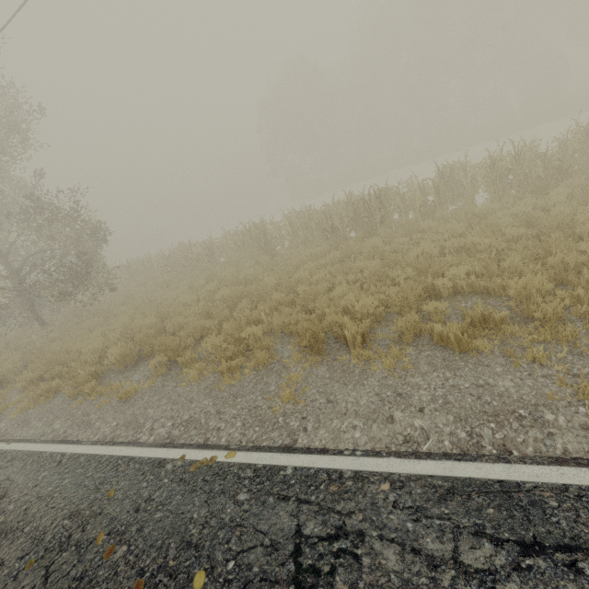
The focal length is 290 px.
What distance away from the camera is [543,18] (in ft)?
94.4

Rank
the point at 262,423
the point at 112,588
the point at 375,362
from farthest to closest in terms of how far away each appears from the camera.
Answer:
the point at 375,362 > the point at 262,423 > the point at 112,588

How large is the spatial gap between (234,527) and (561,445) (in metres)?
3.30

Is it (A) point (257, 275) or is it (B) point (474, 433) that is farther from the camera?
(A) point (257, 275)

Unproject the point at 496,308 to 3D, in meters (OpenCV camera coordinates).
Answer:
(3.46, 0.24, 5.05)

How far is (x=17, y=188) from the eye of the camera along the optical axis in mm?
18047

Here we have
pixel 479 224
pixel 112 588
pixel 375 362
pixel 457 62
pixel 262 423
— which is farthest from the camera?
pixel 457 62

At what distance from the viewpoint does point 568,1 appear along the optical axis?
2683 centimetres

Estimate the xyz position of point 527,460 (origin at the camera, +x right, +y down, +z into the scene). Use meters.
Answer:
(2.16, 1.54, 2.72)

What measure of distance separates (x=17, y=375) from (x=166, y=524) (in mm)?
11618

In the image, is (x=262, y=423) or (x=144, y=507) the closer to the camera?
(x=144, y=507)

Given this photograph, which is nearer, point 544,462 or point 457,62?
point 544,462

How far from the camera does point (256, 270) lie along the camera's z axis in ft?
40.2

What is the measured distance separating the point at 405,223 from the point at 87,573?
38.1 feet

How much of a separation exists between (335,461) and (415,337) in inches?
105

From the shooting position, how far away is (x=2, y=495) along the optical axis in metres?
4.73

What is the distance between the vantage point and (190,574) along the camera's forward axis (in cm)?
273

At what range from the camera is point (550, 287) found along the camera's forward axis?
171 inches

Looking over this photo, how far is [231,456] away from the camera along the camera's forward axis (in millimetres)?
3902

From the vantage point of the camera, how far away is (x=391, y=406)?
3.96 metres

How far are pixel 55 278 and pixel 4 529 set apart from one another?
42.5ft
